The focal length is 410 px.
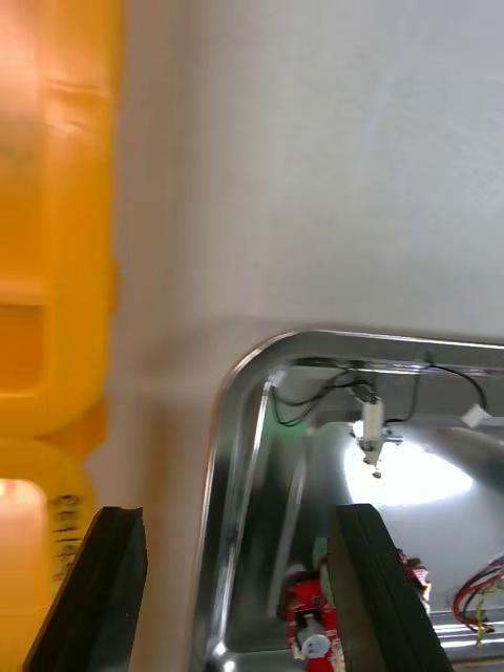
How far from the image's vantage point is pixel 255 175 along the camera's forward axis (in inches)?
6.68

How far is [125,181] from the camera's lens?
163 mm

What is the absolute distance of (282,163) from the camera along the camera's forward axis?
0.169 m

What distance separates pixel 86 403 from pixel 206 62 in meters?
0.130

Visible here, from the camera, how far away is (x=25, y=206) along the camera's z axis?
158 millimetres

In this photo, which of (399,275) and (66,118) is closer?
(66,118)

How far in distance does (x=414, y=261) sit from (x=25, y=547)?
19.2cm

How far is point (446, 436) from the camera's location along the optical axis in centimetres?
22.7

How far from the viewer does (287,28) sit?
0.504 ft

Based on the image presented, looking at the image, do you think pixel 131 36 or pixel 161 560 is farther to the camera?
pixel 161 560

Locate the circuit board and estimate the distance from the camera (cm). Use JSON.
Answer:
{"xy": [313, 622], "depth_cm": 23.5}

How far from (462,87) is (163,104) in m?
0.124

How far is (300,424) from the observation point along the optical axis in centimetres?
21.0

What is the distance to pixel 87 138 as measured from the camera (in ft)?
0.316

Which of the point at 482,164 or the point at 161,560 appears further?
the point at 161,560

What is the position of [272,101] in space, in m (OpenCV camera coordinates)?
(0.012, -0.088, 0.161)

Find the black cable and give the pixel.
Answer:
(322,393)

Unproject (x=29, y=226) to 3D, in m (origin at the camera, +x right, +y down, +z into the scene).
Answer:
(-0.083, -0.039, 0.160)

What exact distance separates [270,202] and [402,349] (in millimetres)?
82
